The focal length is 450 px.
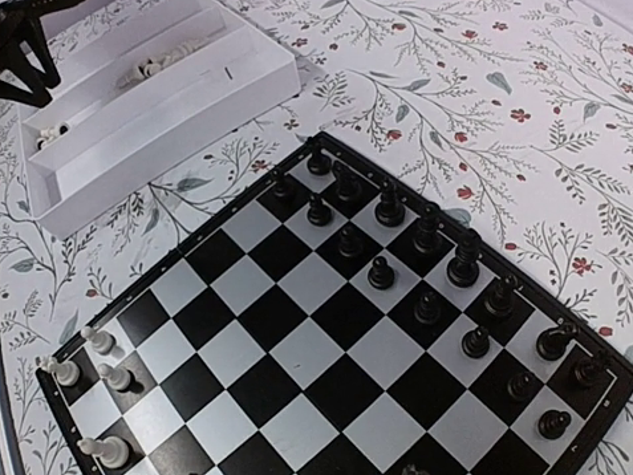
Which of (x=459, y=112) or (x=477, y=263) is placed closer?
(x=477, y=263)

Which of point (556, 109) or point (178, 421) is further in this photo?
point (556, 109)

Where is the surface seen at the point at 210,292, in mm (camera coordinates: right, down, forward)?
(-67, 35, 281)

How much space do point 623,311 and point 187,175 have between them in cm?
34.2

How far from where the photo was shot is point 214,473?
0.715ft

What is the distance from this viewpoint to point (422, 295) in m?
0.253

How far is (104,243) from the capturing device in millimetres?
343

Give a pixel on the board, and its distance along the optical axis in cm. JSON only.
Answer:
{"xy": [304, 346], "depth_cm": 25.1}

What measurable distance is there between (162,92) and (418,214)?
290 millimetres

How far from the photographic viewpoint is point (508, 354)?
22.8 centimetres

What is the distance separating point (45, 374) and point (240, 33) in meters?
0.361

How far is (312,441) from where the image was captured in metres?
0.221

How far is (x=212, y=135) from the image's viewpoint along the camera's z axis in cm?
37.7

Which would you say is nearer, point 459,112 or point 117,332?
point 117,332

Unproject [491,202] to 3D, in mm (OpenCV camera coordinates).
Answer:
(123, -26, 302)

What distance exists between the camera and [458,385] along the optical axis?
22.5cm

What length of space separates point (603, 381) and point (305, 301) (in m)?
0.181

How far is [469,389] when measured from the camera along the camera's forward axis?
8.75 inches
